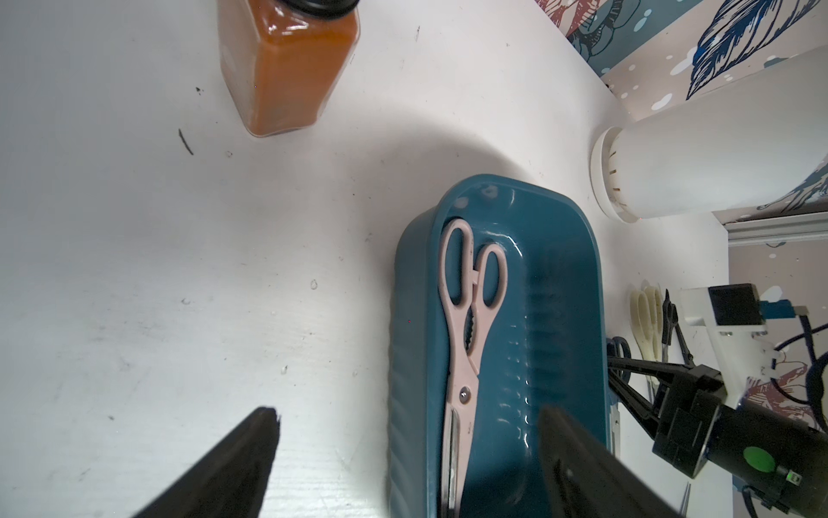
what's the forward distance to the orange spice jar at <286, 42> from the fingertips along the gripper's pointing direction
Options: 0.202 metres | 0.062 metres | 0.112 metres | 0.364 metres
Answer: 0.062 metres
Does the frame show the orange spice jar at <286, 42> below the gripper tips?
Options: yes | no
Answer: no
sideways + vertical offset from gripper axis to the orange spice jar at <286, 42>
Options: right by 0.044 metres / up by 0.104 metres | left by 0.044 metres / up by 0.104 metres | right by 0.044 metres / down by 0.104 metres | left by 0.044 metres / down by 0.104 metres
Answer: left by 0.044 metres / up by 0.104 metres
